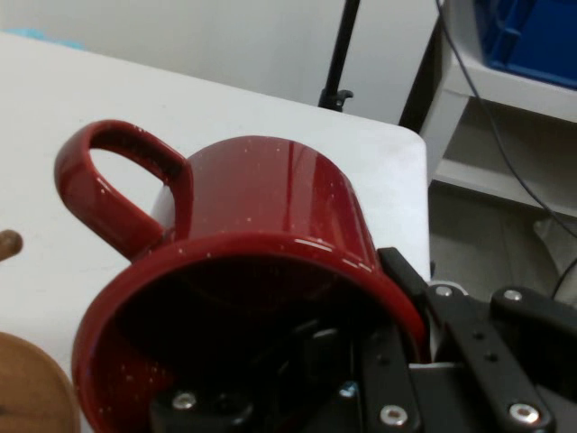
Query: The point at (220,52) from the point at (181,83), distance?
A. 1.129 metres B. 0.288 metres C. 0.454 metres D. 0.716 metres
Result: C
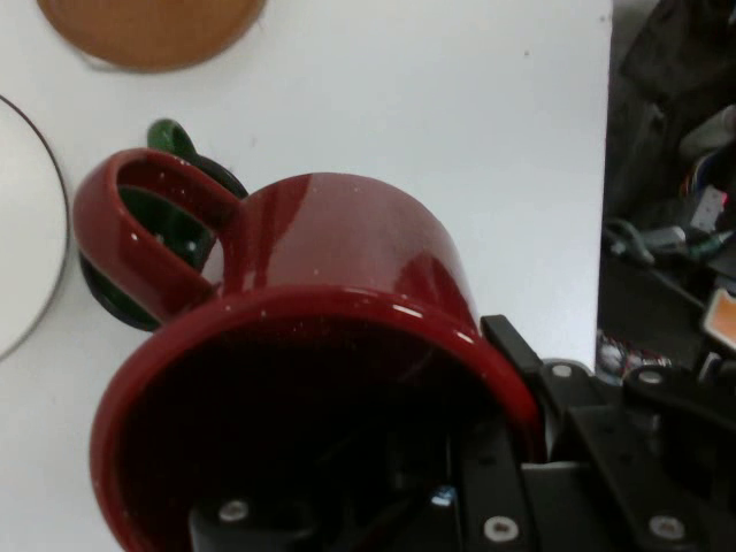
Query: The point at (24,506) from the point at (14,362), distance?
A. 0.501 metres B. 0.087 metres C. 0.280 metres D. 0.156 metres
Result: B
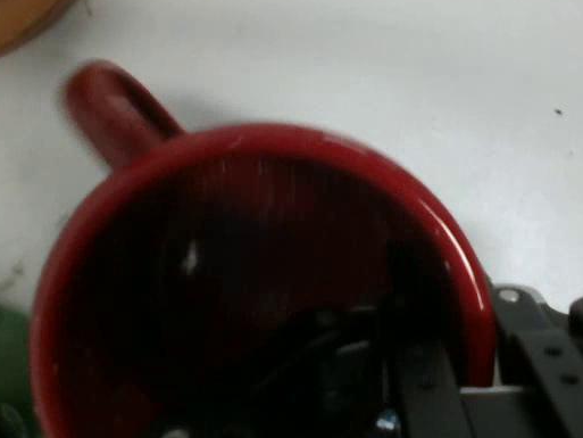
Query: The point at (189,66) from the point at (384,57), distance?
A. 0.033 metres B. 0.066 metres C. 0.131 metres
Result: B
